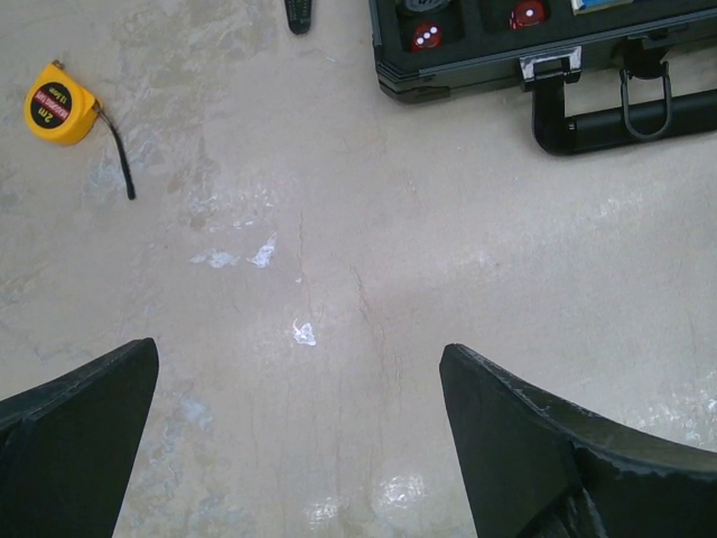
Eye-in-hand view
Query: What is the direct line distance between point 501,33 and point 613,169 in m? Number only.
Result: 0.124
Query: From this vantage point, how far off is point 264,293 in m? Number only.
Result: 0.373
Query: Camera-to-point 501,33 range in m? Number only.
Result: 0.309
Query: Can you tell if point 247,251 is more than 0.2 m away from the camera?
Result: Yes
